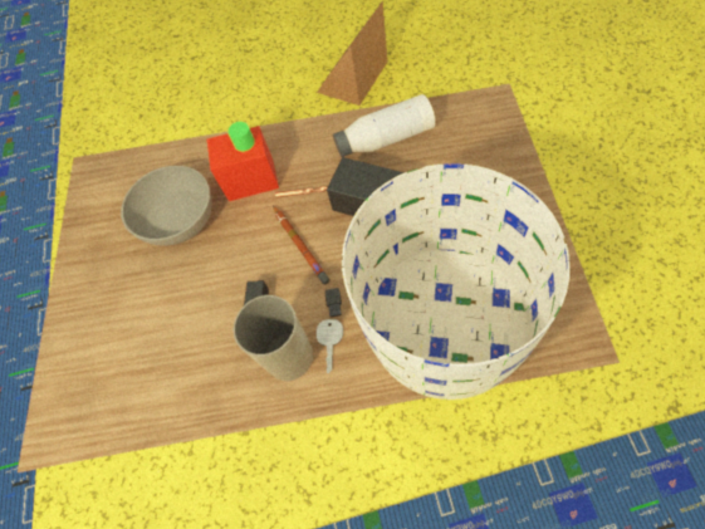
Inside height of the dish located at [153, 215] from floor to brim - 3.1 centimetres
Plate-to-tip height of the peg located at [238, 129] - 2.3 centimetres
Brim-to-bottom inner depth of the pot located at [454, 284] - 14.1 centimetres
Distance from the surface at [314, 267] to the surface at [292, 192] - 10.4 centimetres
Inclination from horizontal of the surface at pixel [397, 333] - 0°
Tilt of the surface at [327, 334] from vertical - 90°
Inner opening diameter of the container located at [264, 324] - 5.1 centimetres
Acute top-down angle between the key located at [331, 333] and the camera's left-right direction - 89°
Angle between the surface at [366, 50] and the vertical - 0°
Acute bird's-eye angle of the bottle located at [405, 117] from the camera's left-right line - 22°
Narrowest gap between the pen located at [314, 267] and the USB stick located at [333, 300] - 0.8 centimetres
